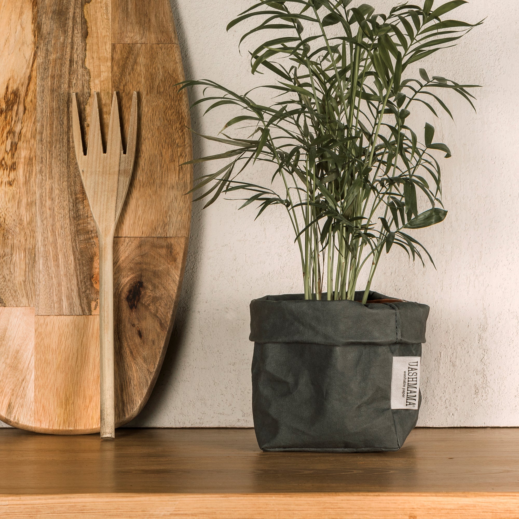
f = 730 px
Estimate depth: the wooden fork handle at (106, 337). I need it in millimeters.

648mm.

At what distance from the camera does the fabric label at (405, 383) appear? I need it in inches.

23.6in.

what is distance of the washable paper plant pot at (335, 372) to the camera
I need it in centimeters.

58.5cm.

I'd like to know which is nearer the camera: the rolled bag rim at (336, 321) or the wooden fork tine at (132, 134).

The rolled bag rim.

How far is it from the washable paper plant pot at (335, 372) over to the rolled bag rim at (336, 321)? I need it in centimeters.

4.1cm.

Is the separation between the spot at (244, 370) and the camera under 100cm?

Yes.

